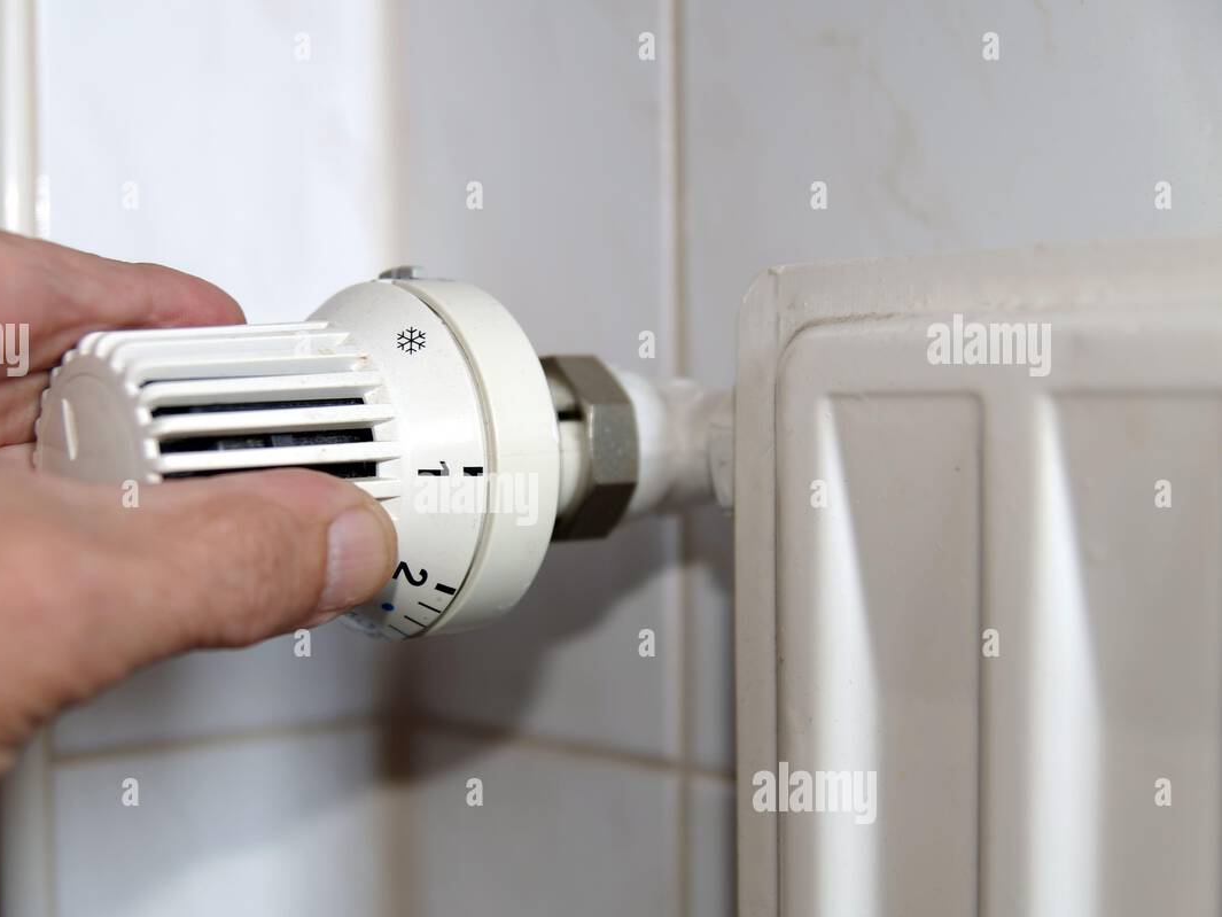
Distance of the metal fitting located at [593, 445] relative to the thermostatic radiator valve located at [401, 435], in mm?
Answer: The distance is about 47 mm.
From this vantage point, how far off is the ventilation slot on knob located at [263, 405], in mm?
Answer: 362 mm from the camera.
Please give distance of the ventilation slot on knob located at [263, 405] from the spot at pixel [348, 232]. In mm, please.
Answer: Around 165 mm.
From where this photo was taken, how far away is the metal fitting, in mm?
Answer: 404 mm from the camera.
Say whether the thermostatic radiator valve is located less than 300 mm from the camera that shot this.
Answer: Nope.
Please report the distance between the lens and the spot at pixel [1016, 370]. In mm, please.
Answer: Roughly 347 mm.
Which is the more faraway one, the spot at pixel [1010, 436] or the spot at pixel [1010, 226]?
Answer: The spot at pixel [1010, 226], I'd say.
